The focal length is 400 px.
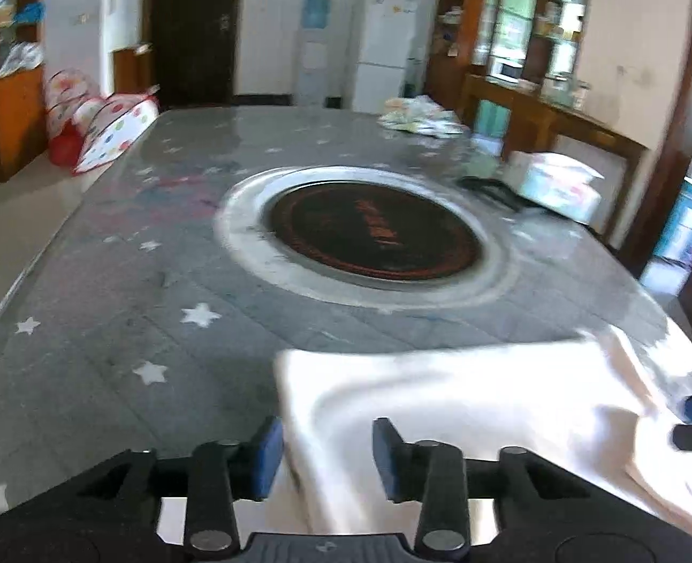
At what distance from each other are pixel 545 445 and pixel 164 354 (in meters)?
0.238

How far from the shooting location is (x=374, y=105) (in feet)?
12.132

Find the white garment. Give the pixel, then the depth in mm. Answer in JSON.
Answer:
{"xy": [459, 404], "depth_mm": 216}

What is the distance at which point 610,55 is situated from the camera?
5.479ft

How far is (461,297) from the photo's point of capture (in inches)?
12.59

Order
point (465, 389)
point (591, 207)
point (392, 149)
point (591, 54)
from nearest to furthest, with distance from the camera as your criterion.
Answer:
point (465, 389) → point (591, 207) → point (392, 149) → point (591, 54)

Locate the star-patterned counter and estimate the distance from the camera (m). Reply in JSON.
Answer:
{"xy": [122, 297], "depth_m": 0.264}

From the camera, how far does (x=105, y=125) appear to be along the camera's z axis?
2.178 meters

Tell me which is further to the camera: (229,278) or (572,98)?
(572,98)

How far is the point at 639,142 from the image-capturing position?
1619mm

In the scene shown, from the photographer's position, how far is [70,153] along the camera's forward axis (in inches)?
90.67

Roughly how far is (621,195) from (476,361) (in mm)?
2170

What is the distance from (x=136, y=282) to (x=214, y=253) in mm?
73

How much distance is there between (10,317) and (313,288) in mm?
247

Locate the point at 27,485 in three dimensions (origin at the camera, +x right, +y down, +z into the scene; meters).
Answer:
(-0.164, 0.098, 0.134)

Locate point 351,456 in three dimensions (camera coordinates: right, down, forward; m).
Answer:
(0.003, 0.084, 0.180)

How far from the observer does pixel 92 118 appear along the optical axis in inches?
90.53

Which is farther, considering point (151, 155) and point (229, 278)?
point (151, 155)

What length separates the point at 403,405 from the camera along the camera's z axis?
0.210 metres
